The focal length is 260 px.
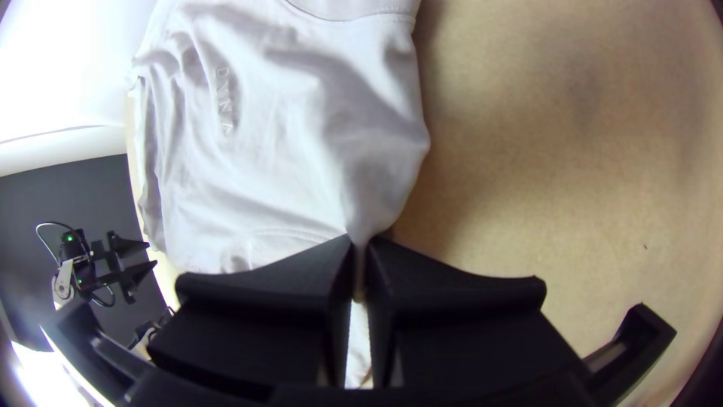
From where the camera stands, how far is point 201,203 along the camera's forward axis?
209 millimetres

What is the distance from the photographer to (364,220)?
102 millimetres

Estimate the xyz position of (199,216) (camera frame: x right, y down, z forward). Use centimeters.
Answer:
(-15.7, 4.4, 21.5)

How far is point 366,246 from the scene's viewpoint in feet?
0.314

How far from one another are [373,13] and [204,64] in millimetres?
151

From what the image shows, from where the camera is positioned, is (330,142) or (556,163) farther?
(330,142)

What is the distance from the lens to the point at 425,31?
0.329 feet

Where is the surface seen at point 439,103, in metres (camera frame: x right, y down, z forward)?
(0.034, -0.029, 0.104)

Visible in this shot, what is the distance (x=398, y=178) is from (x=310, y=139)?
46 mm

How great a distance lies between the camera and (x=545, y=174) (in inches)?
3.35

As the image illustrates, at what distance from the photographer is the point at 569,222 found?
0.081 metres

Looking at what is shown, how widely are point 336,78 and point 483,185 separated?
0.082 meters

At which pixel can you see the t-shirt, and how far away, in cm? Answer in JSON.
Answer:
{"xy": [286, 150], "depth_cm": 13.9}

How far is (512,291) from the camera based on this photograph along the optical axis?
0.037 metres

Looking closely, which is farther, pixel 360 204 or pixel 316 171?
pixel 316 171

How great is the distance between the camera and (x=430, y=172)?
11.0 cm

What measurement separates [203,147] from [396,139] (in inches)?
6.82

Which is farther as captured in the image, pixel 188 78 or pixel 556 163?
pixel 188 78
